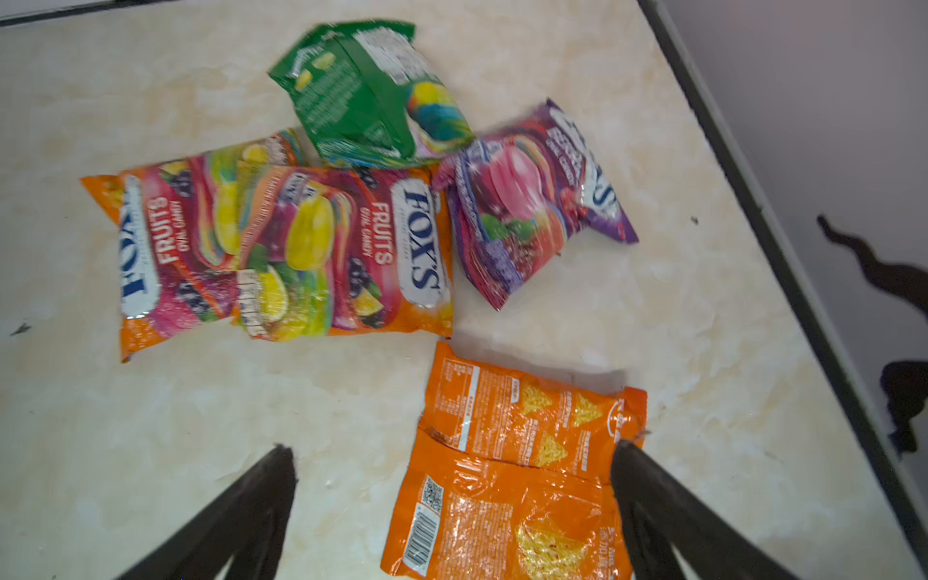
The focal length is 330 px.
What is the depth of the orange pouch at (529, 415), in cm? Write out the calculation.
True size ≈ 14.7 cm
Opposite edges: (427, 391), (641, 443)
Size in pixels = √((641 − 427)² + (443 − 391)²) = 220 px
Depth = focal length × true size / size in pixels = 330 × 14.7 / 220 = 22.1 cm
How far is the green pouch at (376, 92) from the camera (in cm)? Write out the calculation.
True size ≈ 11.6 cm
Opposite edges: (306, 131), (429, 65)
Size in pixels = √((429 − 306)² + (131 − 65)²) = 140 px
Depth = focal length × true size / size in pixels = 330 × 11.6 / 140 = 27.3 cm
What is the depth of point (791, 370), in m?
0.245
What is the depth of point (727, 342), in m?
0.249
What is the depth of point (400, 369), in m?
0.239
